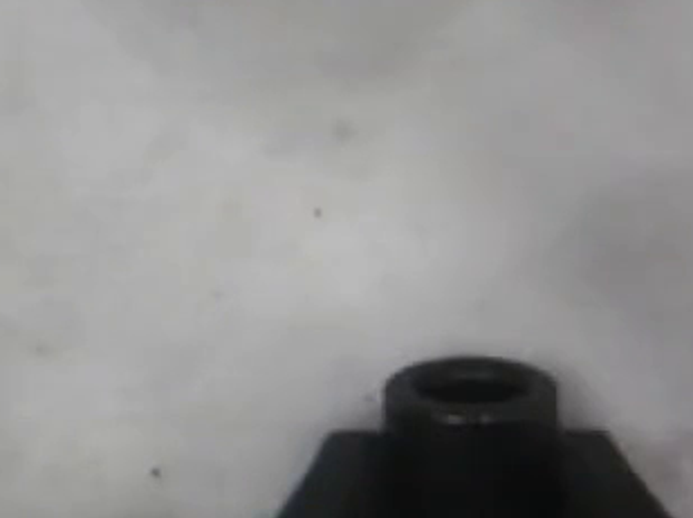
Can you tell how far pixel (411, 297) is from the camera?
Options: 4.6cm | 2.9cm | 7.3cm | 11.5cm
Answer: 11.5cm
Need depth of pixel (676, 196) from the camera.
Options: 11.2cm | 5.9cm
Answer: 11.2cm
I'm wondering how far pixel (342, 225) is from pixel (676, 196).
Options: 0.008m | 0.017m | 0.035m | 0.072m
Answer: 0.035m
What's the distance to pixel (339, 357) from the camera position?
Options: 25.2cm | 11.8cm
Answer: 11.8cm
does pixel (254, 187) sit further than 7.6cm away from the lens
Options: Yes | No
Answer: Yes
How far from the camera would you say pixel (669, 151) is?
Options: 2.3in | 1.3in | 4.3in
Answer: 4.3in
